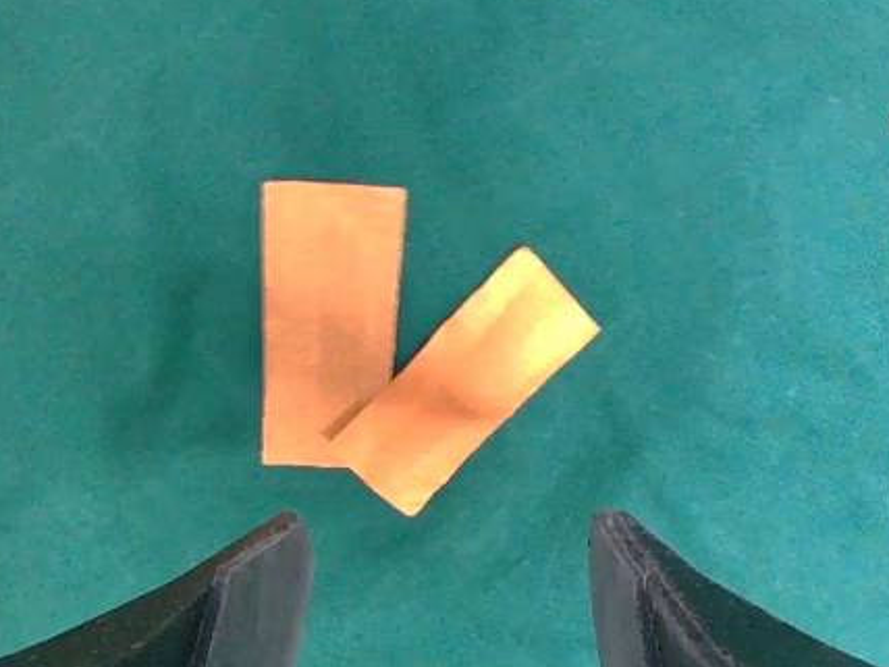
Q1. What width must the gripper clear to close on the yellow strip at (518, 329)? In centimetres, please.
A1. 2.3 centimetres

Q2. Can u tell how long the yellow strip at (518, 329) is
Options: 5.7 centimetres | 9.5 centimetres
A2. 5.7 centimetres

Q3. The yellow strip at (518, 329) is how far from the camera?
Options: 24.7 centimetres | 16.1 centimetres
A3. 16.1 centimetres

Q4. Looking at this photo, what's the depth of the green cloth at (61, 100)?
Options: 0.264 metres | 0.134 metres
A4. 0.134 metres

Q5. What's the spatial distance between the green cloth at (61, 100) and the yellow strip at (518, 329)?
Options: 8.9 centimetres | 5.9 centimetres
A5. 8.9 centimetres

